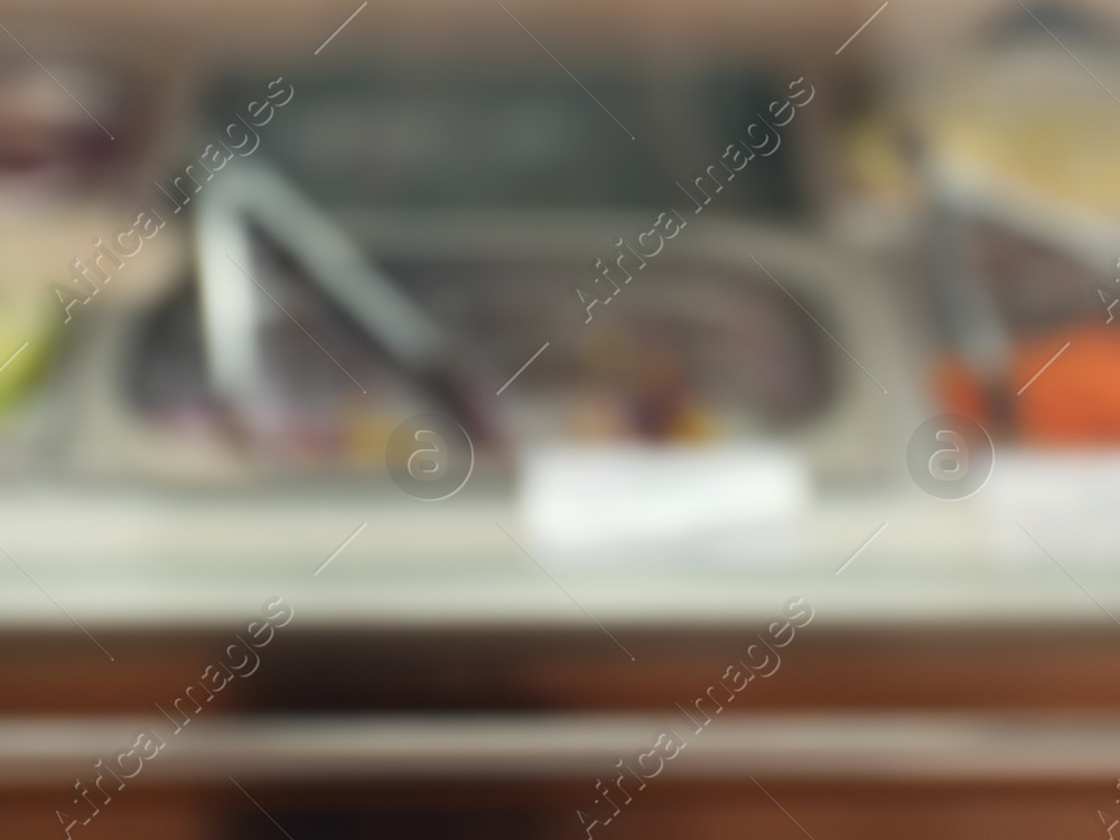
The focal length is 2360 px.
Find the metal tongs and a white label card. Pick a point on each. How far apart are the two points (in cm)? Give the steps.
Metal tongs: at (328, 274), depth ≈ 88.8 cm
White label card: at (666, 502), depth ≈ 82.4 cm
Gap across the image ≈ 14.9 cm
Depth gap = 88.8 - 82.4 = 6.4 cm
Total distance = √(gap across the image² + depth gap²) = √(14.9² + 6.4²) = 16.2 cm
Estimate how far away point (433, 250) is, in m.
0.94
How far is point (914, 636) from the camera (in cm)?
78.8
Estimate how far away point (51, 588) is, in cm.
77.8
